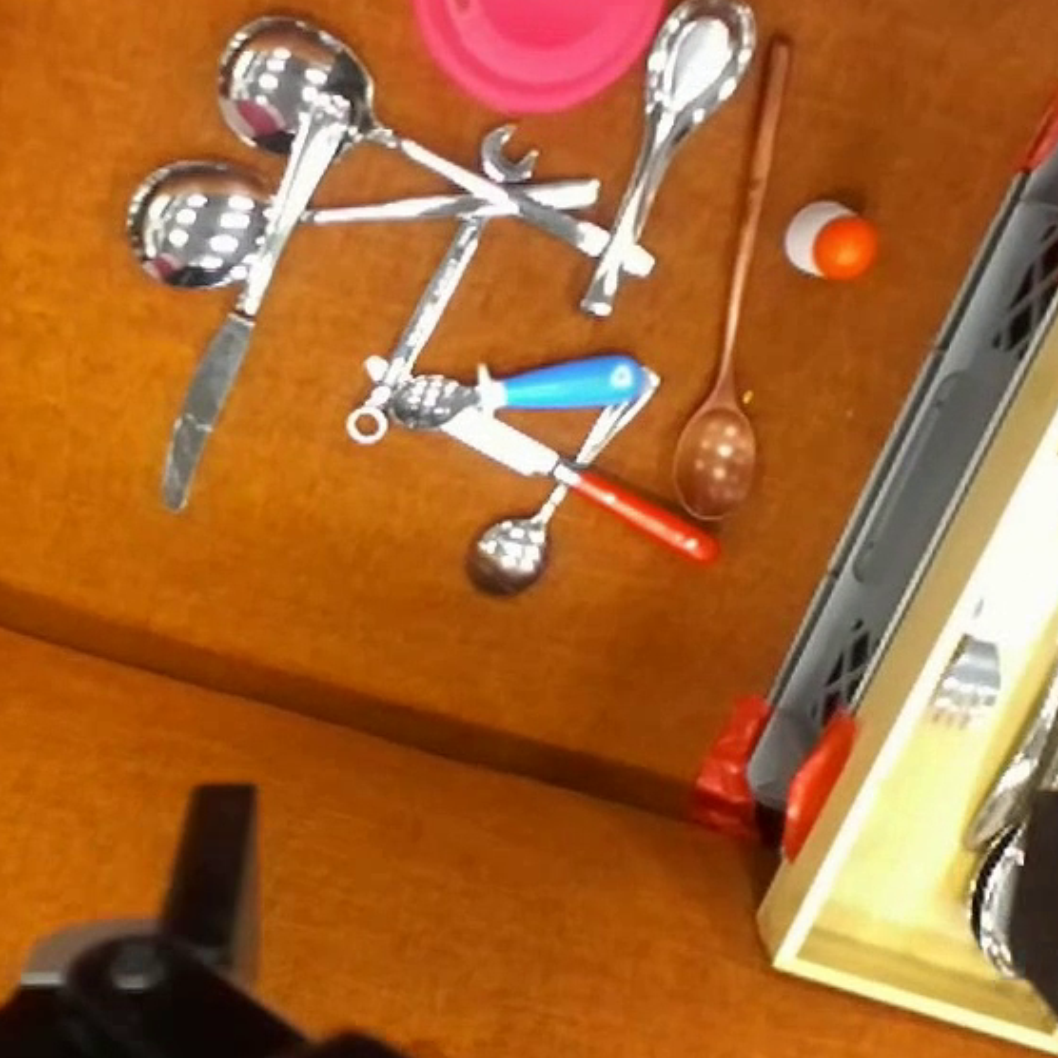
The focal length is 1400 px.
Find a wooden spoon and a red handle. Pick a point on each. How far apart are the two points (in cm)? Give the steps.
Wooden spoon: pixel (720, 444), depth ~ 74.9 cm
Red handle: pixel (592, 486), depth ~ 76.2 cm
Gap across the image ~ 6.9 cm
Depth gap = 76.2 - 74.9 = 1.3 cm
Distance = sqrt(gap across the image**2 + depth gap**2) = sqrt(6.9**2 + 1.3**2) = 7.0 cm
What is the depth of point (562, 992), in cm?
68.2
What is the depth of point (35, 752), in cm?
71.4
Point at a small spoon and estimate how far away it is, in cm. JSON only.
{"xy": [509, 552], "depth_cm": 78.7}
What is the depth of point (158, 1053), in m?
0.105
